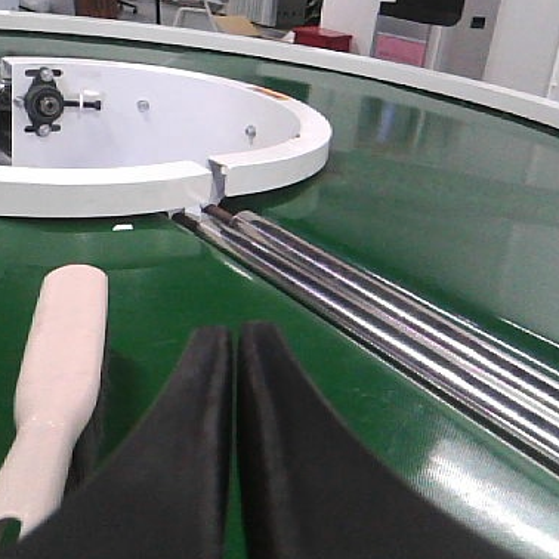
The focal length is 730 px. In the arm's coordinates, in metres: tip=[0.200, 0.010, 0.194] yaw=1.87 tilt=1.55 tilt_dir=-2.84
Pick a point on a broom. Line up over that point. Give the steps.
Broom: at (61, 373)
Going straight down, the gripper lands: below the picture
Offset right in the picture ≈ -0.061 m
Offset up in the picture ≈ 0.178 m
Picture right, in the arm's axes = (cos(yaw), sin(yaw)) = (cos(1.87), sin(1.87)) = (-0.295, 0.956)
Picture up, in the arm's axes = (-sin(yaw), cos(yaw)) = (-0.956, -0.295)
Move = offset right · picture right + offset up · picture up = -0.061 · (-0.295, 0.956) + 0.178 · (-0.956, -0.295) = (-0.152, -0.111) m
New position = tip + move = (0.200, 0.010) + (-0.152, -0.111) = (0.048, -0.101) m
Length of the move = √((-0.152)² + (-0.111)²) = 0.188 m
Lined up before the move (within 0.02 m)? 0.188 ≥ 0.02, so no
